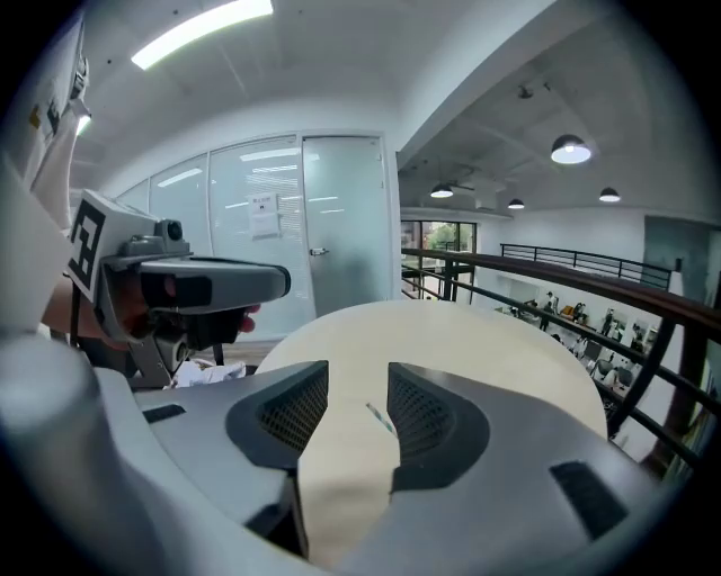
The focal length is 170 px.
**Question:** Tell me which of point (x=496, y=205) and point (x=376, y=279) is more distant from the lens.
(A) point (x=376, y=279)
(B) point (x=496, y=205)
**Answer:** B

**Question:** Tell me which of point (x=273, y=363) and point (x=428, y=165) is more distant from the lens.
(A) point (x=273, y=363)
(B) point (x=428, y=165)
**Answer:** B

**Question:** Tell me which of point (x=240, y=165) and point (x=497, y=216) is more distant from the lens.
(A) point (x=240, y=165)
(B) point (x=497, y=216)
**Answer:** B

**Question:** What is the distance between the camera and point (x=210, y=228)?
(A) 4.21 m
(B) 2.56 m
(C) 1.56 m
**Answer:** C

